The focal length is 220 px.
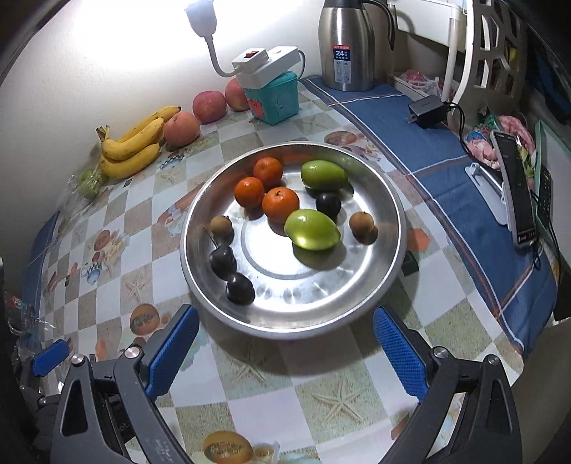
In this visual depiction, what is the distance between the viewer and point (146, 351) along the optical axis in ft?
0.219

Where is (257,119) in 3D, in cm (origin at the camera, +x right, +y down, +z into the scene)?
(-5.1, -23.8, 36.4)

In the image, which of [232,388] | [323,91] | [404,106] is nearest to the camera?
[232,388]

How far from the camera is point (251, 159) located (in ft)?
0.881

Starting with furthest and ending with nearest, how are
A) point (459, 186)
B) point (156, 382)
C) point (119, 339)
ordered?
point (459, 186), point (119, 339), point (156, 382)

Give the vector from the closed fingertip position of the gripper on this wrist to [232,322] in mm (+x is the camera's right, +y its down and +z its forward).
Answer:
(-44, 27, 40)

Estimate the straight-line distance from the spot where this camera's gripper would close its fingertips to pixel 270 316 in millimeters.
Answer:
72

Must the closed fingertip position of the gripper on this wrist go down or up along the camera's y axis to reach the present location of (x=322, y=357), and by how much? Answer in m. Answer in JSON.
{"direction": "down", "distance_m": 0.063}

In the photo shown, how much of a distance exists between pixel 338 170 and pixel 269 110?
18.7cm

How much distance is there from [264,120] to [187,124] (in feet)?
0.472

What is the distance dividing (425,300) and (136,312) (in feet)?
1.081

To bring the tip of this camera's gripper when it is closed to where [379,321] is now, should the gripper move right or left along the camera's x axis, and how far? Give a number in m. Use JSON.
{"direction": "right", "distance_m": 0.048}

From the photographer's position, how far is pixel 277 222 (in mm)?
247

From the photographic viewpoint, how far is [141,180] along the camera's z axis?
1.108ft

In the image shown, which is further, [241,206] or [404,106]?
[404,106]

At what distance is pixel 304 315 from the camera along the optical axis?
0.190 m

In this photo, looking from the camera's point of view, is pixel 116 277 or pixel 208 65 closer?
pixel 116 277

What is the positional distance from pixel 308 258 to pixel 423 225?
141 mm

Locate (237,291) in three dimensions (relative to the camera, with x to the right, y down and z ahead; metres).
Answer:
(-0.044, 0.043, 0.198)

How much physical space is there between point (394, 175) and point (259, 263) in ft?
0.674

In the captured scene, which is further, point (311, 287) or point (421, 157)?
point (421, 157)

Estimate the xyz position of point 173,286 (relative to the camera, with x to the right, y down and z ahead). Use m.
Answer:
(-0.130, 0.048, 0.231)

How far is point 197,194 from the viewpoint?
0.805 feet

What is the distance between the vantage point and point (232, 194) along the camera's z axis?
0.884ft

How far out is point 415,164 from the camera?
0.850 feet

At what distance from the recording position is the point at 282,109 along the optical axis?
325 mm

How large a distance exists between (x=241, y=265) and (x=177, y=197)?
0.160 metres
